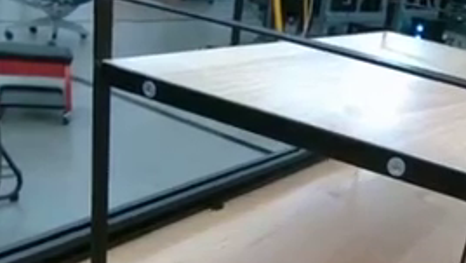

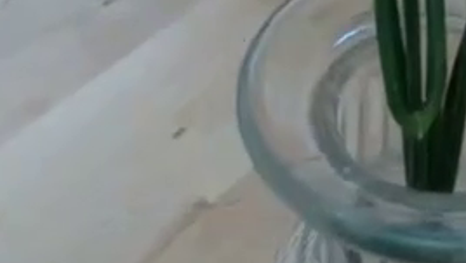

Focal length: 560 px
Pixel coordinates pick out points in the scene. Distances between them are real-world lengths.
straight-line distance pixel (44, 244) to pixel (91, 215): 0.02 m
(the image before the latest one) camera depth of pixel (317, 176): 0.57 m
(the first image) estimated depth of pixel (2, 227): 1.89 m
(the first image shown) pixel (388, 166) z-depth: 0.22 m
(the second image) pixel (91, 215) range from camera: 0.23 m
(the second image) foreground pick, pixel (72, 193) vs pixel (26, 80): pixel (72, 193)
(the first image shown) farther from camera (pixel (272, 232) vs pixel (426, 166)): pixel (272, 232)
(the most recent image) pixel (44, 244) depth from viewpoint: 0.23 m
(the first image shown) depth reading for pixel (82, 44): 3.83 m
